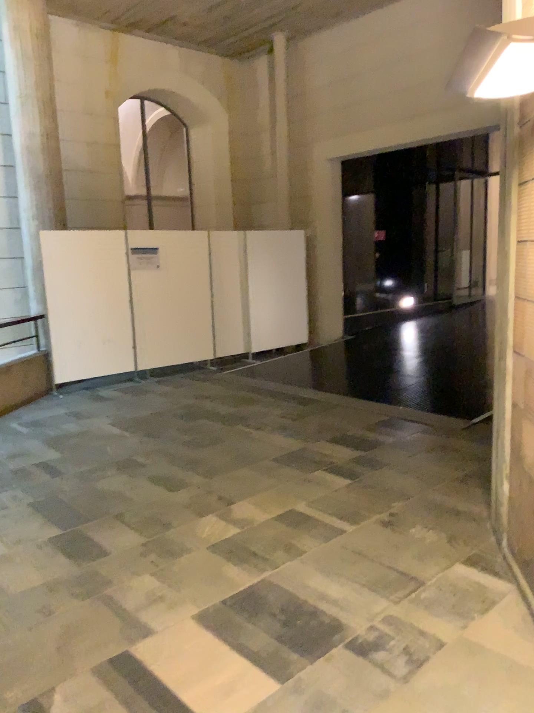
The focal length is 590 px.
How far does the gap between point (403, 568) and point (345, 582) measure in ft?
1.06

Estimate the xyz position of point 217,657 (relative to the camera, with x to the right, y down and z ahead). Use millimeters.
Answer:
(-202, 1193, 2326)

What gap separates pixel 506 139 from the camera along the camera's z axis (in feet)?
9.71

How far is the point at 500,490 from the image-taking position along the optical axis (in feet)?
9.74

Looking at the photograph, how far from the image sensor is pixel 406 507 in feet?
11.8

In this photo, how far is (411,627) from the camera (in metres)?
2.48

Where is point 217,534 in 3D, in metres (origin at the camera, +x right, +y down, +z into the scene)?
(-0.29, 1.03, 3.36)

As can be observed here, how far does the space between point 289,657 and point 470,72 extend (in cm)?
219

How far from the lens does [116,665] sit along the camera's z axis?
2307 millimetres

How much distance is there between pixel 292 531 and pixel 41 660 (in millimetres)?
1459

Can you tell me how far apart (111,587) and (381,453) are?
2.38 m

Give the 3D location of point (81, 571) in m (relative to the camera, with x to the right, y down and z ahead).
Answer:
(-0.96, 1.11, 3.02)

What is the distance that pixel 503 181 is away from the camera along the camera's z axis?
2.94 metres

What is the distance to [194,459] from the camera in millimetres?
4570

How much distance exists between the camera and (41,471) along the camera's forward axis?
14.5 ft

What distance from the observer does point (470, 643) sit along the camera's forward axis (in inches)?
93.2

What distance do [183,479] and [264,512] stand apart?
816 millimetres
